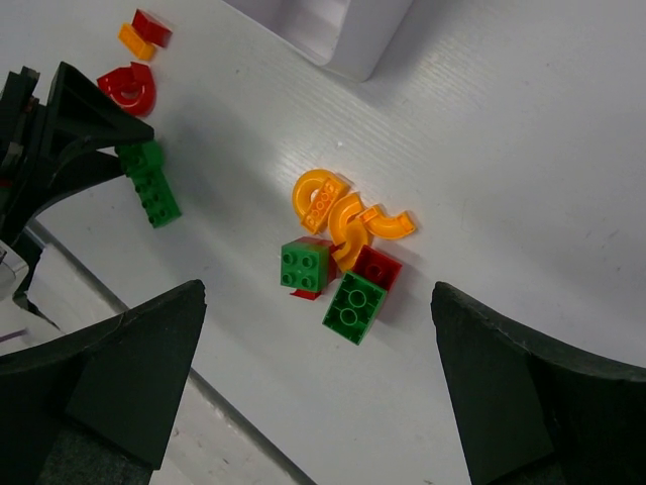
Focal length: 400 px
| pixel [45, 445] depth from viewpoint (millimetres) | 68 |
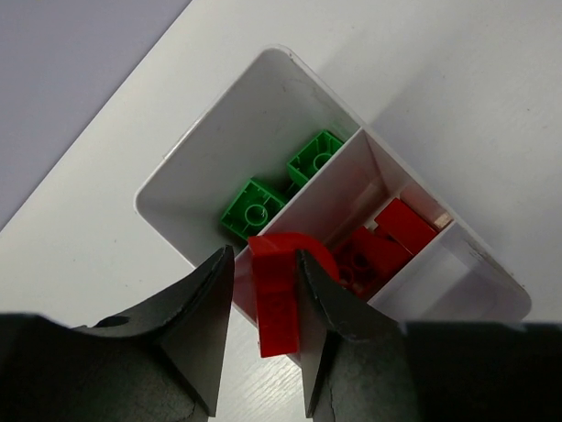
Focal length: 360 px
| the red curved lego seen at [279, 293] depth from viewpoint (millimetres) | 138 |
